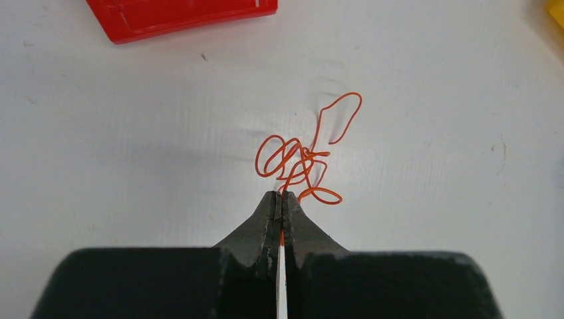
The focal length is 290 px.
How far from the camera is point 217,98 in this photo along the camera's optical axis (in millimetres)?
237

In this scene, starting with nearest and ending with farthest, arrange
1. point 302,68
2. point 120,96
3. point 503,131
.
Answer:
point 120,96
point 302,68
point 503,131

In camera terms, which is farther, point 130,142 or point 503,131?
point 503,131

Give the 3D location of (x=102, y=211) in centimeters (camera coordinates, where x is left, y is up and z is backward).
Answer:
(14.6, -3.9, -22.7)

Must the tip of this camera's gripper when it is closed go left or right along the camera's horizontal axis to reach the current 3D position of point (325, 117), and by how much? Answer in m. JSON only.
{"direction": "right", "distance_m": 0.037}

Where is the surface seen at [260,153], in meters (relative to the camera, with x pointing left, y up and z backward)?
(0.022, 0.008, -0.250)

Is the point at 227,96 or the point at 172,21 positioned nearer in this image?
the point at 172,21

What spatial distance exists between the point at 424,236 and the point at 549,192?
16.7cm

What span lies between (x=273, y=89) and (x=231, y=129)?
4.9 centimetres

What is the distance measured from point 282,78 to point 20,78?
0.194 metres

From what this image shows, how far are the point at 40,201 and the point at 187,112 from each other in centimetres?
13.0

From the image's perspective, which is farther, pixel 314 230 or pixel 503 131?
pixel 503 131

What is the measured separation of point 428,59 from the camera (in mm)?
275

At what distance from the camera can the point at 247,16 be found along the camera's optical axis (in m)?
0.211

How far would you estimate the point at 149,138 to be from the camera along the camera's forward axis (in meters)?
0.229

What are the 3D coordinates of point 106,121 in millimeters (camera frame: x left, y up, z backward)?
(139, 31, -221)

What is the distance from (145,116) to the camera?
0.745ft

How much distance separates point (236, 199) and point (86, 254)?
8.57 inches

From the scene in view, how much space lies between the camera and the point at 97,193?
225 millimetres

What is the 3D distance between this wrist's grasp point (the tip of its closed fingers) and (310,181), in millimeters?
115

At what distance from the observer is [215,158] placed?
9.53 inches

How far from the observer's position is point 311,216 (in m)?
0.266

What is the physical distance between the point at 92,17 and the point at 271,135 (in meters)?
0.161

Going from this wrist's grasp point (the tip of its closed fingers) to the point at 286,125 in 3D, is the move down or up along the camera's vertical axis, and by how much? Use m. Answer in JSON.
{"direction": "up", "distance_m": 0.050}

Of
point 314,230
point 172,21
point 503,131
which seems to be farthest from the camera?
point 503,131

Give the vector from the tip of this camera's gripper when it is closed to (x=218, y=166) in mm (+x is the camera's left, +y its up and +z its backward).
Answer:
(55, 15, -94)

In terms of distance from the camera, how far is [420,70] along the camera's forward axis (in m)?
0.275
